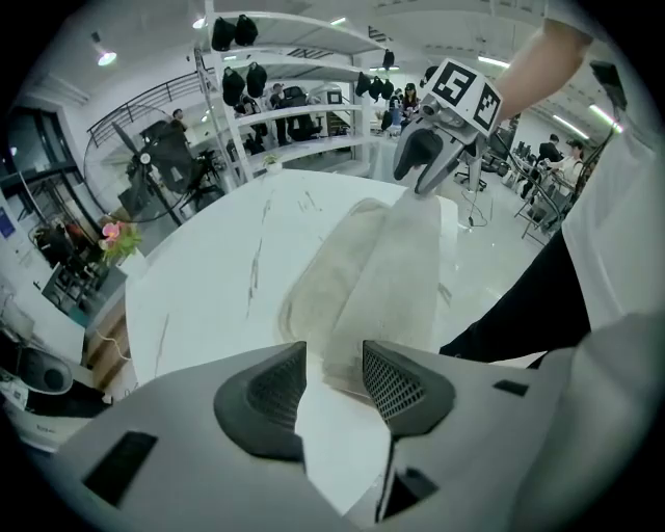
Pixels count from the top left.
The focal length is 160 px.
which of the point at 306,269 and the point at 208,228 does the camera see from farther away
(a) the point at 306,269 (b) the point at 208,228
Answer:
b
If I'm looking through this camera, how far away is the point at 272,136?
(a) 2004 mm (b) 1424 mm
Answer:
a
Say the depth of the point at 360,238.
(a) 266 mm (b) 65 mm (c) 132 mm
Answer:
a
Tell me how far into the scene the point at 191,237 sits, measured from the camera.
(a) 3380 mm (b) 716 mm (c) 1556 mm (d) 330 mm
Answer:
d
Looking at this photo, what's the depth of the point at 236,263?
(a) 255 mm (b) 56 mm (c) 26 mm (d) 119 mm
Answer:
a
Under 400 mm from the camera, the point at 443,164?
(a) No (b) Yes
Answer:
b
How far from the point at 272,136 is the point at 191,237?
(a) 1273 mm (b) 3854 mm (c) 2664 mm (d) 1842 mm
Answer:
c
